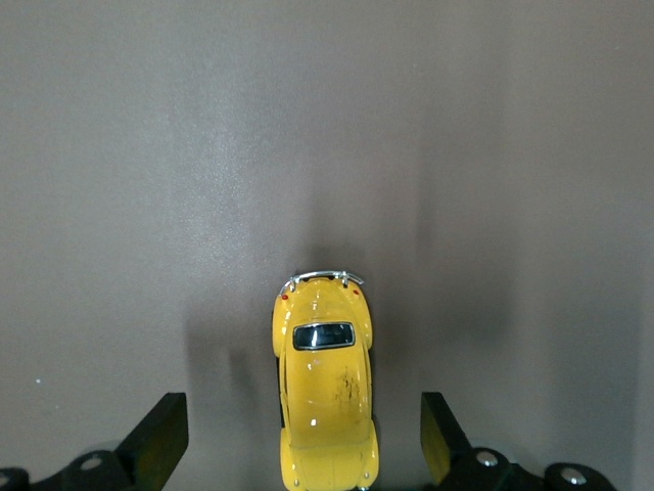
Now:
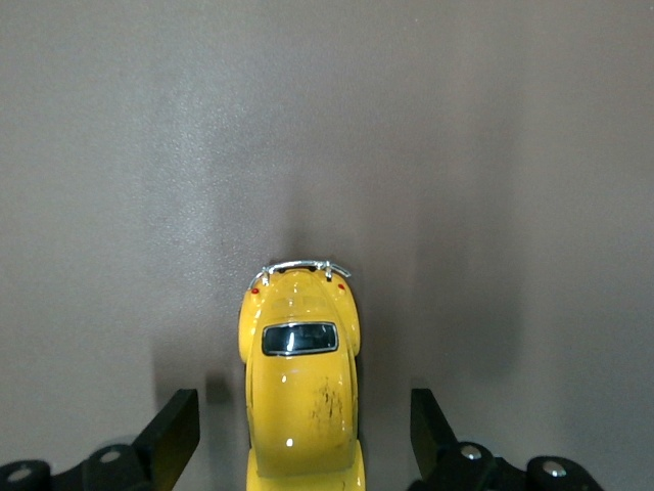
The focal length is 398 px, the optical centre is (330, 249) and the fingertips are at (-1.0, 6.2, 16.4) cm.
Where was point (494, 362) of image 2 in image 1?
[492, 356]
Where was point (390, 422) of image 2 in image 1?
[400, 405]
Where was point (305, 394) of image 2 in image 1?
[329, 380]
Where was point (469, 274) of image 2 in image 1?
[469, 273]
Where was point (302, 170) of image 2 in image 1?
[319, 177]
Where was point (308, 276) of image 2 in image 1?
[328, 284]
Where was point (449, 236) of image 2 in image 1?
[449, 240]
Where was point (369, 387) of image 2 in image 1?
[381, 374]
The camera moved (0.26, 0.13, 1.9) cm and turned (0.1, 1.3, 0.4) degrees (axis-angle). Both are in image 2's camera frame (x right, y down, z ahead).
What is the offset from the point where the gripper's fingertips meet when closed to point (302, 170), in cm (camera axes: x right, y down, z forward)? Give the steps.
Same point in image 1: (319, 177)
Lens distortion: small
Corrected for the turn = (319, 177) rotated by (-0.1, -1.3, -0.4) degrees = (309, 178)
Shift in y = 178 − 170 = 8 px, too small to triangulate
Depth by eye ≈ 16.0 cm
Right of the camera = (x − centre x) × depth ÷ focal length = (302 − 330) × 16.0 ÷ 398 = -1.1 cm
Down from the camera = (y − centre y) × depth ÷ focal length = (170 − 249) × 16.0 ÷ 398 = -3.2 cm
From the fingertips = (right, down, depth) − fingertips = (-1.1, -3.2, 16.0) − (-1.0, 6.2, 16.4) = (-0.1, -9.4, -0.4) cm
Is that point where the fingertips would close? no
